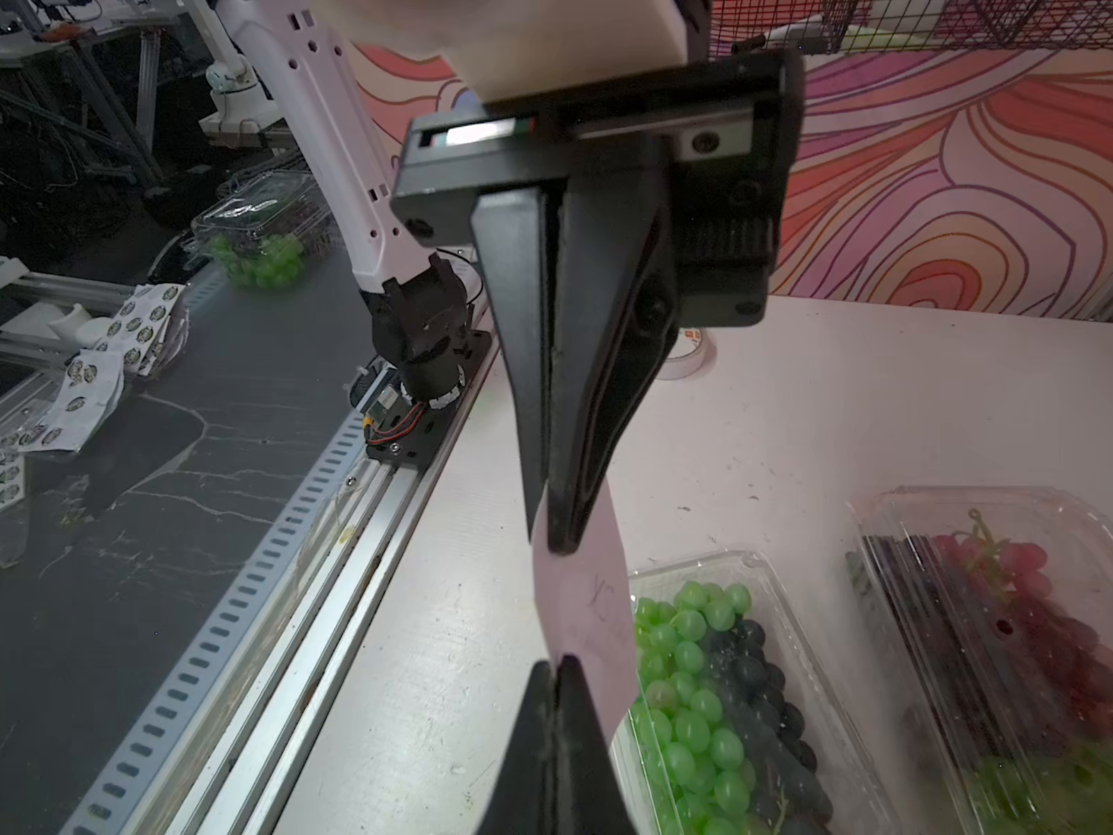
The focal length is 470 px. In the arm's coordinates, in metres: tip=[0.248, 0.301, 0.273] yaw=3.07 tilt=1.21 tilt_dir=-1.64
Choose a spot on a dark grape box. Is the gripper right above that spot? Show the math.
Dark grape box: pixel (739, 755)
Spot straight below the gripper: (564, 818)
Error right in the picture ~ 0.097 m
Error up in the picture ~ 0.022 m
Picture right, in the arm's axes = (cos(yaw), sin(yaw)) = (cos(3.07), sin(3.07)) = (-0.997, 0.072)
Picture up, in the arm's axes = (-sin(yaw), cos(yaw)) = (-0.072, -0.997)
Move = error right * picture right + error up * picture up = 0.097 * (-0.997, 0.072) + 0.022 * (-0.072, -0.997) = (-0.098, -0.015) m
New position = tip + move = (0.248, 0.301) + (-0.098, -0.015) = (0.150, 0.286) m
Length of the move = sqrt((-0.098)**2 + (-0.015)**2) = 0.099 m
Lined up (within 0.02 m)? 0.099 >= 0.02, so no
